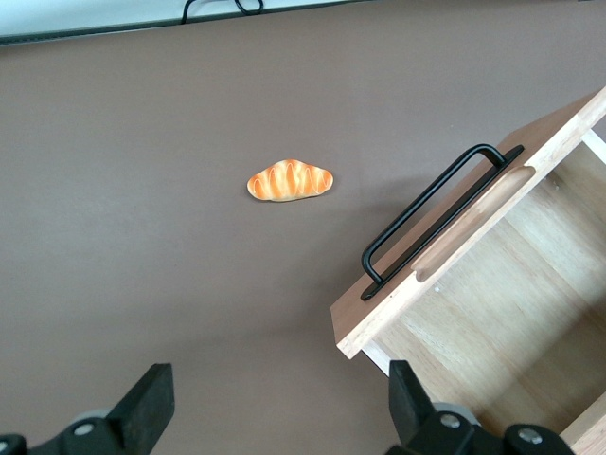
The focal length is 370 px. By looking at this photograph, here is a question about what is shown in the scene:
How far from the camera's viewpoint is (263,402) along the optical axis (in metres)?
0.609

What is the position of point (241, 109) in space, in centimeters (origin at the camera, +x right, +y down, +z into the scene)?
(-10.5, -20.2, 60.1)

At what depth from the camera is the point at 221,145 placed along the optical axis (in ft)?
1.977

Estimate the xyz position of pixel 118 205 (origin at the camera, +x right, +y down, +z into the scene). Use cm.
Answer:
(-31.1, -4.6, 60.8)

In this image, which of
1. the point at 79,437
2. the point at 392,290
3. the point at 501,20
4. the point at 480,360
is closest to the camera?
the point at 79,437

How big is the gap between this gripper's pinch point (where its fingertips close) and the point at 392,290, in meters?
0.159

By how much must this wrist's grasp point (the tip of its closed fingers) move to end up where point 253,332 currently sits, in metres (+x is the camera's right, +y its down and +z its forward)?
(-0.075, 0.112, 0.444)

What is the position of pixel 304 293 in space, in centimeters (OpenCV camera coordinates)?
(-0.2, 9.9, 60.5)

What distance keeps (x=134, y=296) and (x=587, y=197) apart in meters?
0.640

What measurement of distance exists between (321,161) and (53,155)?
44.7cm

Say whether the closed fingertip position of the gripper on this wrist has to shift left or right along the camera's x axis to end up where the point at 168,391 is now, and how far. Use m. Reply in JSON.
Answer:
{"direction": "left", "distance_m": 0.042}

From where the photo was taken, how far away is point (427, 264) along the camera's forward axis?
12.09 inches

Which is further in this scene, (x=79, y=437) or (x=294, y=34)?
(x=294, y=34)

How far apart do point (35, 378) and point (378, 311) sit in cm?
63.1

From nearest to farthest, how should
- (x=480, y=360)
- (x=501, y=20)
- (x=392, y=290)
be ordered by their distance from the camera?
(x=392, y=290) → (x=480, y=360) → (x=501, y=20)

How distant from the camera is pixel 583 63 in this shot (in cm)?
58.9

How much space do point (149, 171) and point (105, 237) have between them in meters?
0.133

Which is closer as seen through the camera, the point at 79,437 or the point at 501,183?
the point at 79,437

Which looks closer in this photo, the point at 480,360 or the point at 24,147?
the point at 480,360

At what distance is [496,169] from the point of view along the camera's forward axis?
1.106ft

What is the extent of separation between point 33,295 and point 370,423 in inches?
23.74

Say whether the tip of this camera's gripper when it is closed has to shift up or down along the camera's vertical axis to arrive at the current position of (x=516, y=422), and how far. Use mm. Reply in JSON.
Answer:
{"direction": "down", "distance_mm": 152}

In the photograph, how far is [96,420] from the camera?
0.350 feet

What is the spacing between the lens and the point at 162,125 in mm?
604

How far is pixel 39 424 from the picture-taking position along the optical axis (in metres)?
0.616

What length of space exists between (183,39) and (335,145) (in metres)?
0.307

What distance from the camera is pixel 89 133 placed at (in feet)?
1.991
